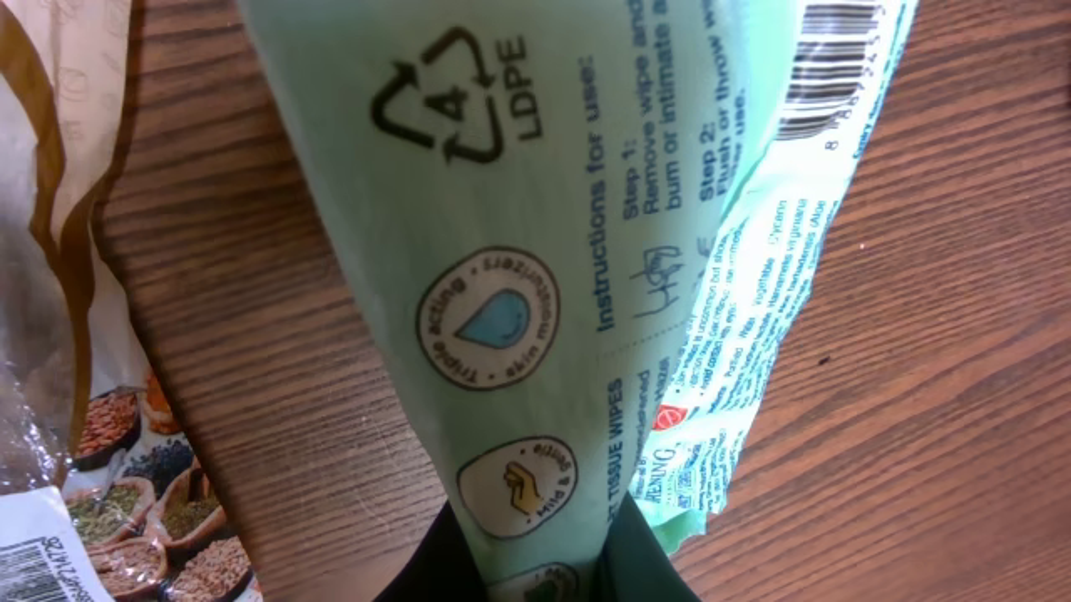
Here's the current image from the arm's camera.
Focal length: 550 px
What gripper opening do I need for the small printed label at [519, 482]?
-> 14 mm
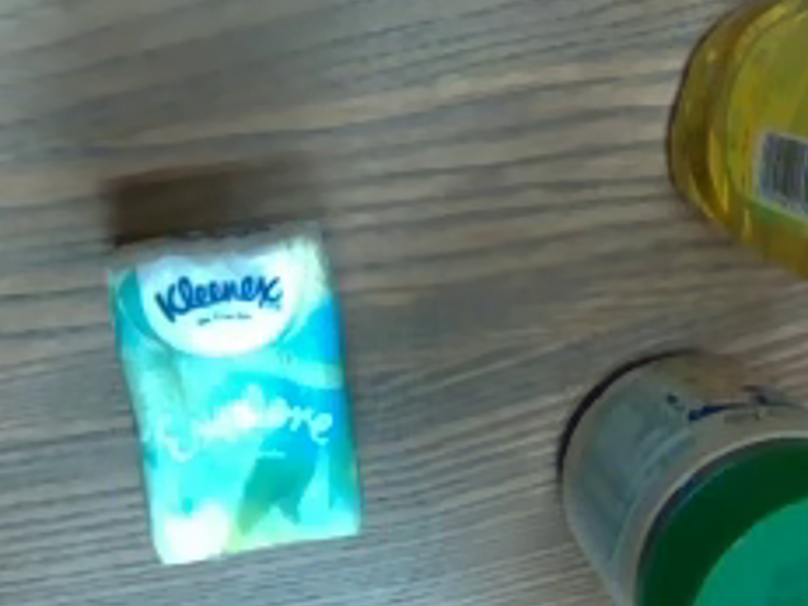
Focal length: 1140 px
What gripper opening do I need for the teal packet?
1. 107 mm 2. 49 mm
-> 2
